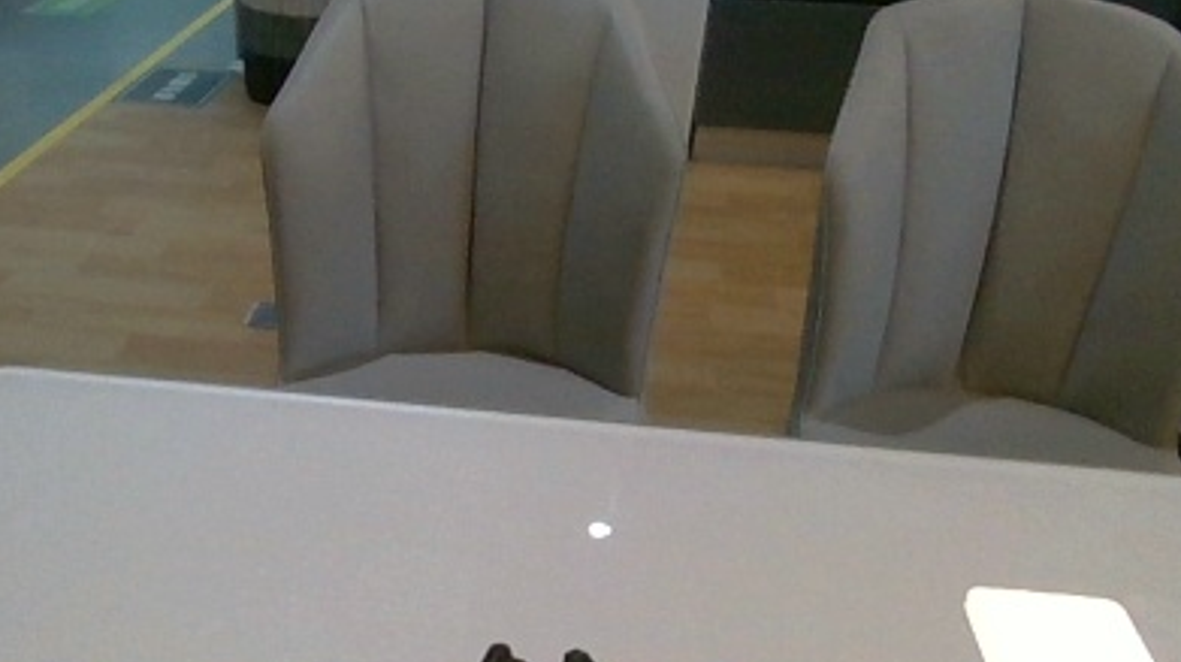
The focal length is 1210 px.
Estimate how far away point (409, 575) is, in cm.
68.7
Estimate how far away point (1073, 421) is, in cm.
138.4
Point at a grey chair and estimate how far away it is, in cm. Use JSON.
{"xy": [472, 188], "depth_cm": 142.5}
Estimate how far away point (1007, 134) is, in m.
1.277
